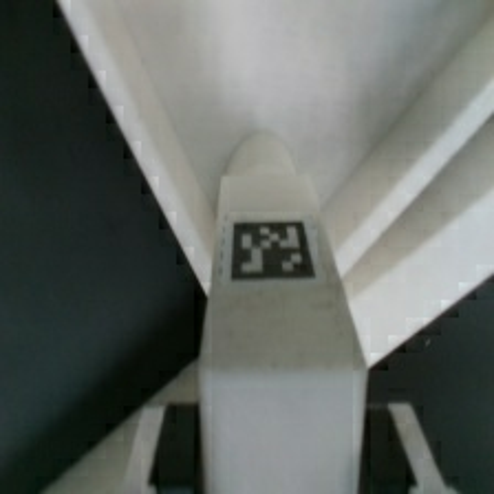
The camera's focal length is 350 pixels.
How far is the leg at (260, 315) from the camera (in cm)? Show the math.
Actual size ≈ 2.7 cm
Opposite edges: (208, 315), (347, 315)
Size in pixels = 347 - 208 = 139 px
Depth = focal length × actual size / size in pixels = 350 × 2.7 / 139 = 6.8 cm
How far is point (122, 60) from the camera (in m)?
0.116
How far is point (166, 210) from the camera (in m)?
0.121
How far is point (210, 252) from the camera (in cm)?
12.9
